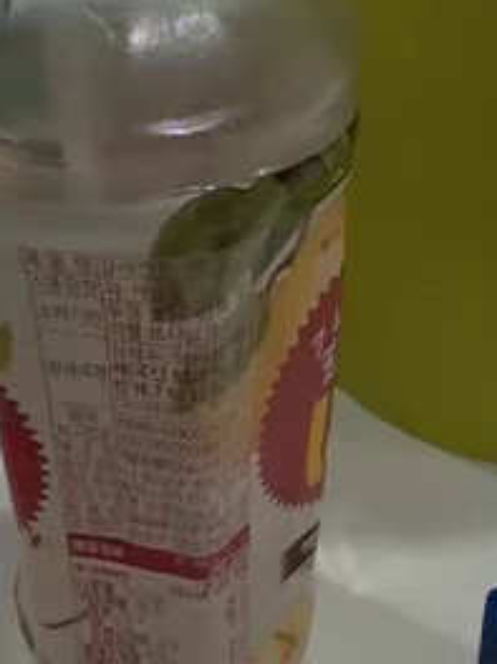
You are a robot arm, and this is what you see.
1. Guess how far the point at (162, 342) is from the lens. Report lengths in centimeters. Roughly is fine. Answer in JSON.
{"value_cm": 14}
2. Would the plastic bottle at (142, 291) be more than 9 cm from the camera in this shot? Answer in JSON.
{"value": true}
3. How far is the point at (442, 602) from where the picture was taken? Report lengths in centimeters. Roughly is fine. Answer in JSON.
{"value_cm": 25}
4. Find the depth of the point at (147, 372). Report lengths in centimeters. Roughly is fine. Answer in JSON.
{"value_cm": 14}
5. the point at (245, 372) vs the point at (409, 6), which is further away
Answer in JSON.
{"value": "point at (409, 6)"}
